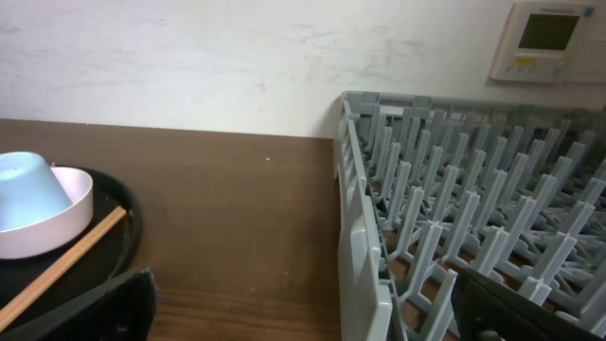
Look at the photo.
Query: From the tips of the fingers, how far is it to the light-blue cup?
1: 6.5 inches
2: 27.1 inches
3: 13.3 inches
Result: 3
Query: From the tips of the fingers, how far is it to the bowl at (28, 241)?
1: 13.2 inches
2: 6.8 inches
Result: 1
